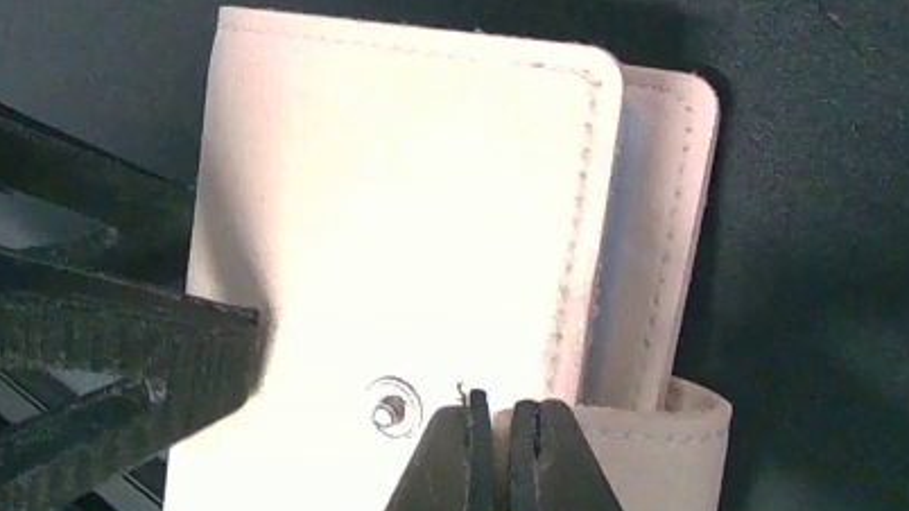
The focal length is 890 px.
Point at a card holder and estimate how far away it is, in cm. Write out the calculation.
Position in the image: (410, 186)
Edges: (267, 347), (712, 394)
Size in pixels = sqrt((712 - 267)**2 + (394 - 347)**2) = 447 px
Actual size ~ 6.5 cm
Distance = focal length * actual size / size in pixels = 890 * 6.5 / 447 = 12.9 cm
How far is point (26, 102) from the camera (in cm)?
18.9
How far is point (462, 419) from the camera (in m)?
0.086
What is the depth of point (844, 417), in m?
0.113
